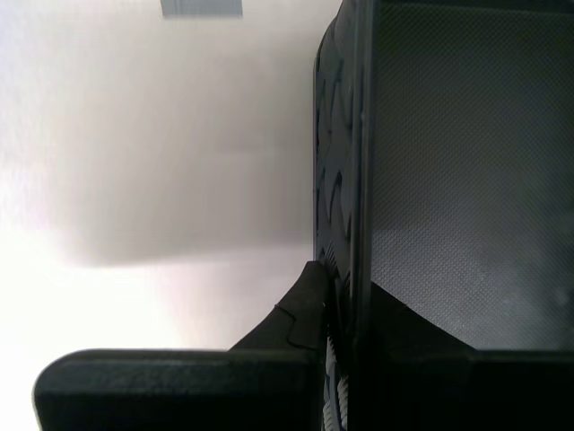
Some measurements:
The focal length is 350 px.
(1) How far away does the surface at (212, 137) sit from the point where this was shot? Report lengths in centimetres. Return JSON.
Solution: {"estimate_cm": 12.9}
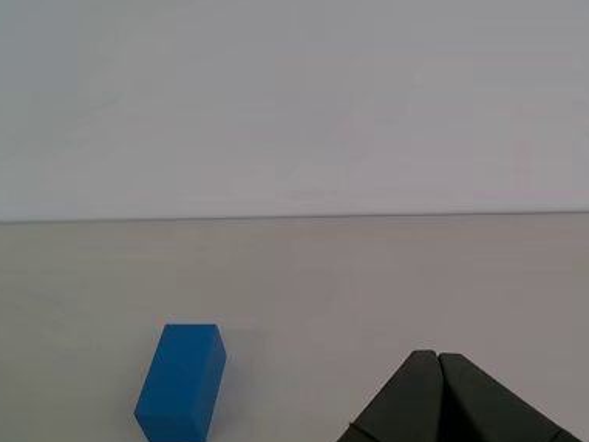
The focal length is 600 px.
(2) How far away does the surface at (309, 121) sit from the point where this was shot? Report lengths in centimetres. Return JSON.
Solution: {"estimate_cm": 54.4}
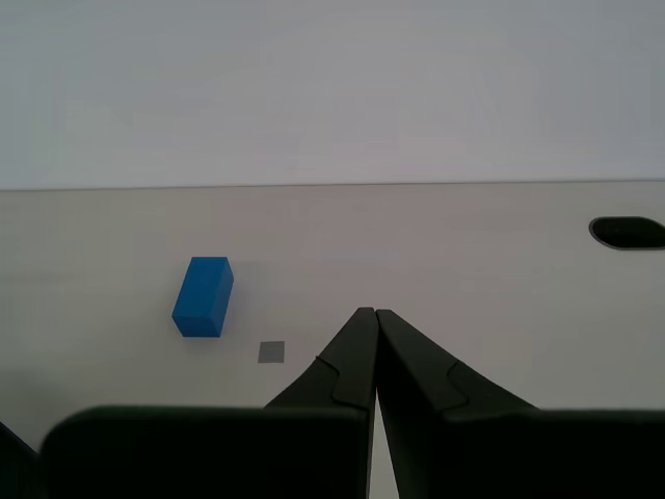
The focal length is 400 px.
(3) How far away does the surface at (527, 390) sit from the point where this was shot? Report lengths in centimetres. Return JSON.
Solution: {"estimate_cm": 38.2}
